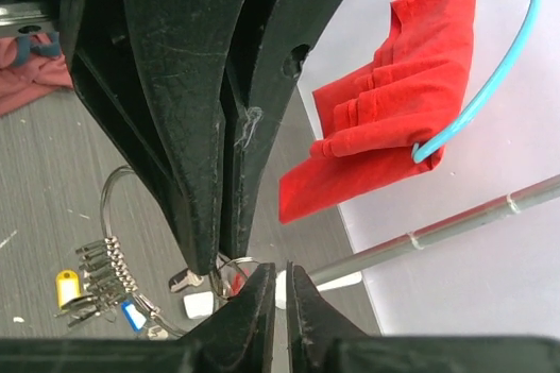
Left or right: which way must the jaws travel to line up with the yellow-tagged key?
left
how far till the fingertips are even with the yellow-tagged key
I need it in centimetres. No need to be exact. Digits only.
16
